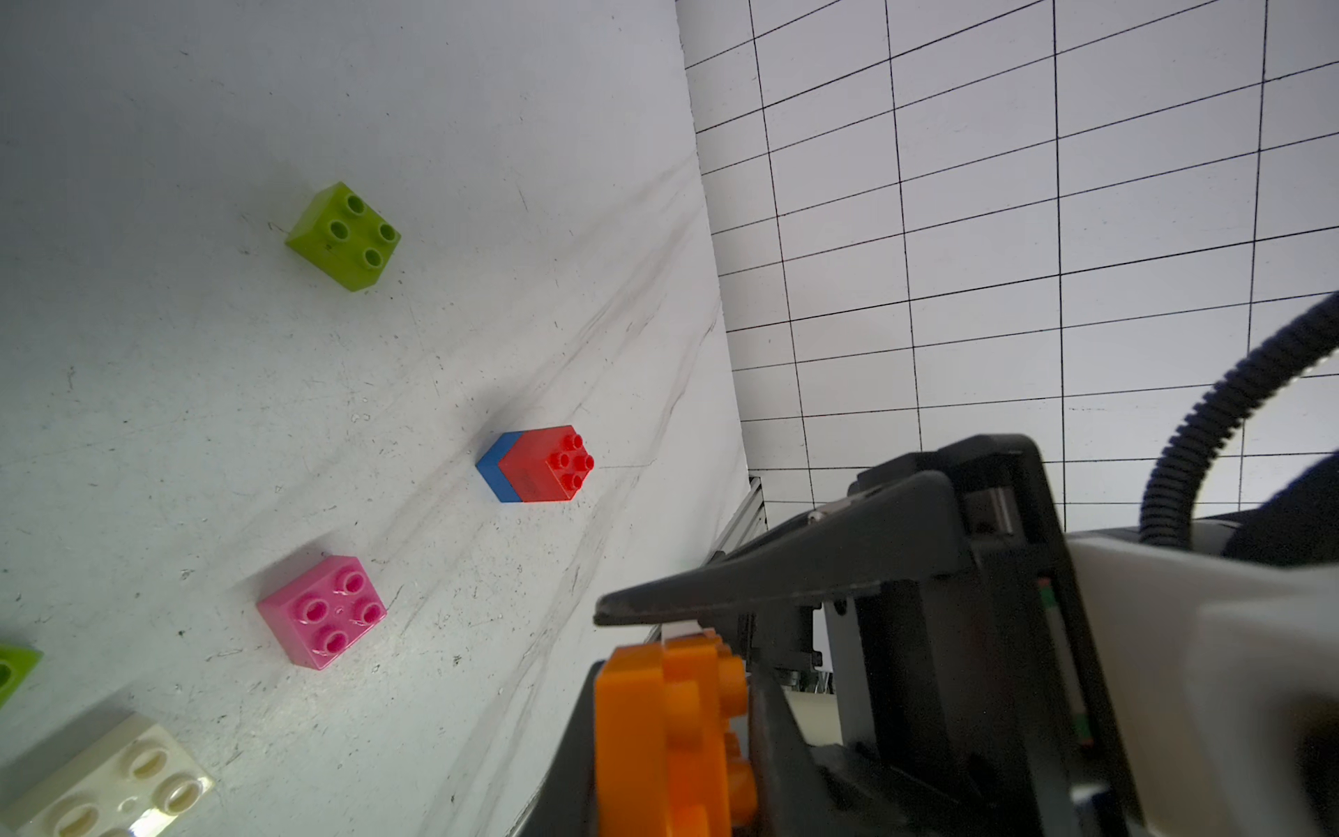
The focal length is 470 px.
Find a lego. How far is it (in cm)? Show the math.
Location: (328, 608)
Opposite edges: (302, 575), (349, 647)
Apparent size = √((349 − 302)² + (647 − 575)²) = 86 px
Actual size ≈ 3.5 cm
Depth = focal length × actual size ÷ apparent size = 470 × 3.5 ÷ 86 = 19.1 cm
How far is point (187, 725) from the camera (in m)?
0.173
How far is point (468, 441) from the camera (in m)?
0.291
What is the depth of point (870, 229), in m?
0.640
